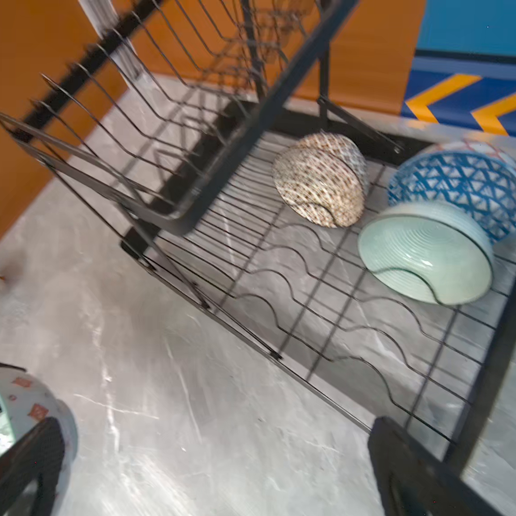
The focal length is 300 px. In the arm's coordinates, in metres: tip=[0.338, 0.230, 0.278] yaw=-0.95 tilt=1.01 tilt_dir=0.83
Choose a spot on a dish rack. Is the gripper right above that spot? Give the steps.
Dish rack: at (438, 364)
Spot straight below the gripper: (295, 438)
Offset right in the picture ~ 0.148 m
Offset up in the picture ~ 0.060 m
Picture right, in the arm's axes = (cos(yaw), sin(yaw)) = (cos(-0.95), sin(-0.95)) = (0.582, -0.813)
Picture up, in the arm's axes = (-sin(yaw), cos(yaw)) = (0.813, 0.582)
Move = offset right * picture right + offset up * picture up = 0.148 * (0.582, -0.813) + 0.060 * (0.813, 0.582) = (0.135, -0.085) m
Target = tip + move = (0.338, 0.230) + (0.135, -0.085) = (0.473, 0.145) m
Length of the move = sqrt(0.135**2 + (-0.085)**2) = 0.160 m
Lined up (within 0.02 m)? 0.160 >= 0.02, so no
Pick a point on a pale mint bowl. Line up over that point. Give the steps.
Pale mint bowl: at (423, 245)
Spot straight below the gripper: (295, 438)
Offset right in the picture ~ 0.155 m
Offset up in the picture ~ 0.161 m
Picture right, in the arm's axes = (cos(yaw), sin(yaw)) = (cos(-0.95), sin(-0.95)) = (0.582, -0.813)
Picture up, in the arm's axes = (-sin(yaw), cos(yaw)) = (0.813, 0.582)
Move = offset right * picture right + offset up * picture up = 0.155 * (0.582, -0.813) + 0.161 * (0.813, 0.582) = (0.221, -0.032) m
Target = tip + move = (0.338, 0.230) + (0.221, -0.032) = (0.559, 0.198) m
Length of the move = sqrt(0.221**2 + (-0.032)**2) = 0.223 m
Lined up to begin with (within 0.02 m)? 0.223 >= 0.02, so no
